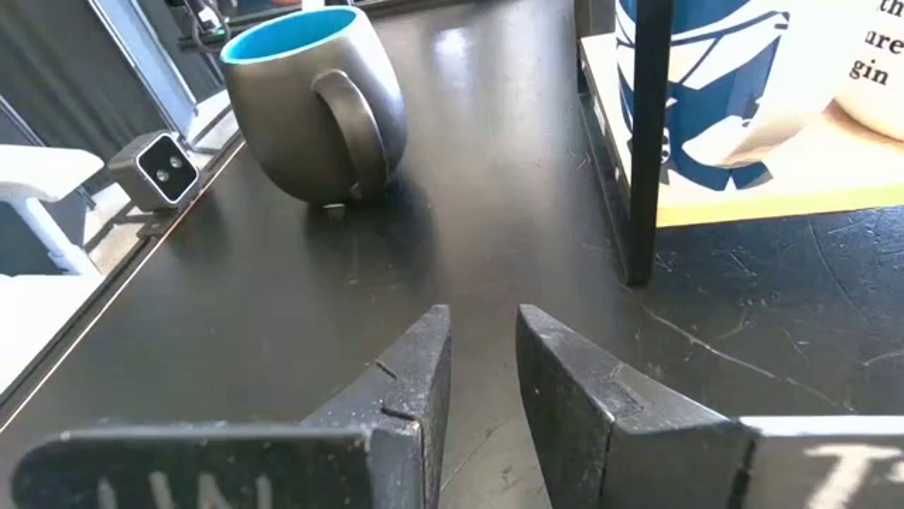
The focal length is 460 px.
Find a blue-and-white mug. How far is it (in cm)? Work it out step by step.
Position in the image: (760, 57)
Edge pixels: (668, 95), (834, 95)
Size in pixels = 834 - 668 = 166 px
Real size ≈ 5.3 cm
Distance from the camera = focal length * real size / size in pixels = 460 * 5.3 / 166 = 14.7 cm
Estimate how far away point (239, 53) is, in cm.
27.3
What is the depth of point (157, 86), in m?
2.357
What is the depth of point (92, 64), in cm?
216.4
